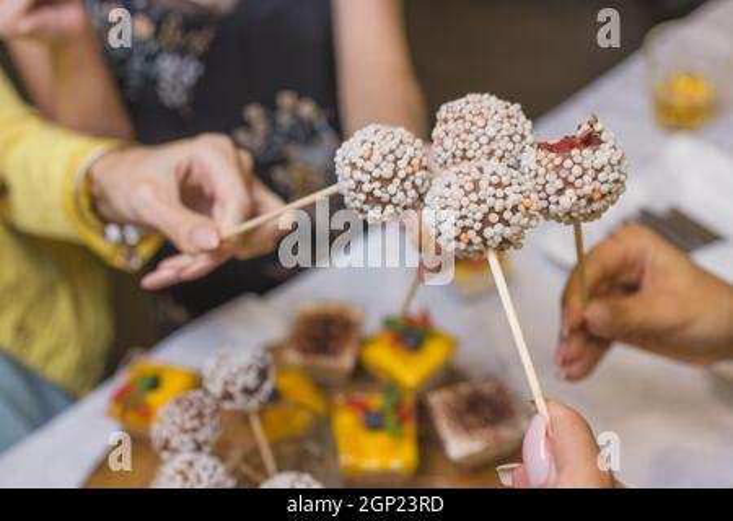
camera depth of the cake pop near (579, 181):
44.2 centimeters
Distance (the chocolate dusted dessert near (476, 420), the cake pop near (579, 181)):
23.2 centimeters
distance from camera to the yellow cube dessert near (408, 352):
68.4 centimeters
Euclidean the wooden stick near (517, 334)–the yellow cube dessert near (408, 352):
24.3 centimeters
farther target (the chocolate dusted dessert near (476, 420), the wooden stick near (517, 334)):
the chocolate dusted dessert
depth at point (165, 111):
76.5 centimeters
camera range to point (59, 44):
68.2 centimeters
